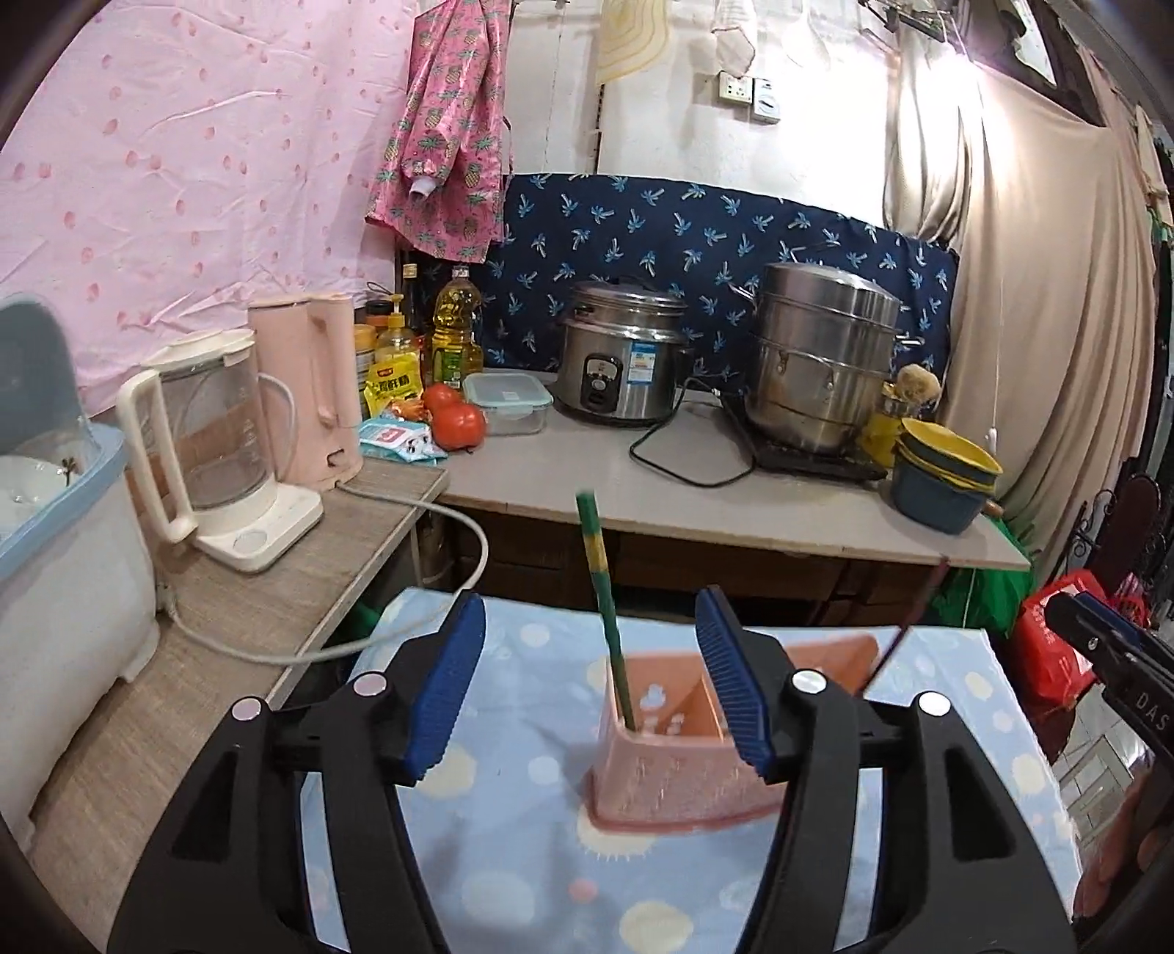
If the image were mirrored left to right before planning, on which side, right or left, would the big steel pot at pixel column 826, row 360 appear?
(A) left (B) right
(A) left
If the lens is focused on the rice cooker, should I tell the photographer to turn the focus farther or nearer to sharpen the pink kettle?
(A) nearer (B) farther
(A) nearer
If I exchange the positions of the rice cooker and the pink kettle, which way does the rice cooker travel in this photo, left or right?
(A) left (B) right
(A) left
